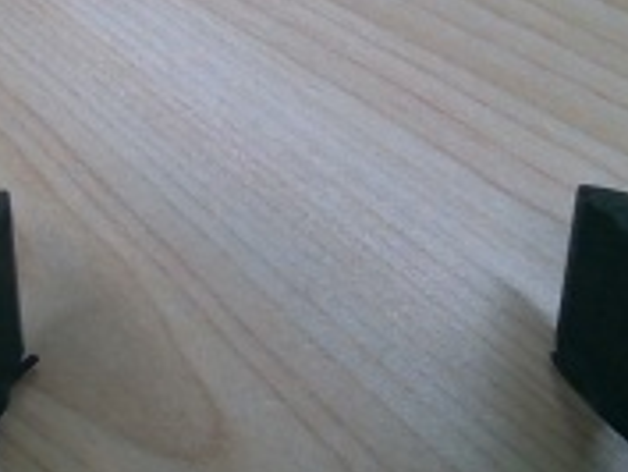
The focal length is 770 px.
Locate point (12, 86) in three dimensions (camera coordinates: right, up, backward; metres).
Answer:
(-0.049, 0.024, -0.119)

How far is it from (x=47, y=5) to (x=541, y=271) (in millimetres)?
90

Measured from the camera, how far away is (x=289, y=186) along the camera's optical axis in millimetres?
116

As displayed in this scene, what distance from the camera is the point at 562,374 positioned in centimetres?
10.8

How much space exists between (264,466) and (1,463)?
0.108 feet

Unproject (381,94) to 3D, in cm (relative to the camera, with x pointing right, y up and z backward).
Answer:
(1.1, 2.3, -12.5)

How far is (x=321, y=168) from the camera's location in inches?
4.64

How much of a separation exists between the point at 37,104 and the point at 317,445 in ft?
0.22

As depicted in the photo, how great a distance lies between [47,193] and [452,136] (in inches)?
2.47

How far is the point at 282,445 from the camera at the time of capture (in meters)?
0.10

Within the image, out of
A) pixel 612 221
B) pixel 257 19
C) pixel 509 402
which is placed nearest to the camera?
pixel 612 221

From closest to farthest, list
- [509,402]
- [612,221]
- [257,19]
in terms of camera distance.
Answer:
[612,221], [509,402], [257,19]

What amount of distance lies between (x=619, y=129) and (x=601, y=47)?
0.02m

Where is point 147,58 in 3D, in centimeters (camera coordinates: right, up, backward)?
(-2.8, 2.9, -12.4)

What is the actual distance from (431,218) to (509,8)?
0.04 m

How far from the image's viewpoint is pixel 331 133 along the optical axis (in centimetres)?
12.1

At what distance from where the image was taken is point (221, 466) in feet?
0.32

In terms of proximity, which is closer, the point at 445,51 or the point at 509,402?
the point at 509,402

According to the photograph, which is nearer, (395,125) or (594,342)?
(594,342)

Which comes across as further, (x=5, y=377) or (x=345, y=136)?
(x=345, y=136)

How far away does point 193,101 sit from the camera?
0.397 ft

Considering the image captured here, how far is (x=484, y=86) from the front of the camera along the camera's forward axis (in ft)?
0.42

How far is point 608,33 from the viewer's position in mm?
135
